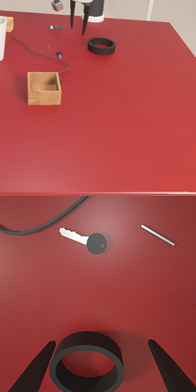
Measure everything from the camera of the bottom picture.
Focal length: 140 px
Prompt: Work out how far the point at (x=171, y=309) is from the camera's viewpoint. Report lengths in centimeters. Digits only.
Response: 15.6

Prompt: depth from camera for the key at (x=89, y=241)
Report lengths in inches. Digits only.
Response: 5.0

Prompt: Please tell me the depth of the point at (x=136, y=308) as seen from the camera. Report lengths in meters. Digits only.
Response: 0.157

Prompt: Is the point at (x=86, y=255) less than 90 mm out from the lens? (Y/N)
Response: N

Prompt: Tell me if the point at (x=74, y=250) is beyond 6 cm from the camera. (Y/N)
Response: Y

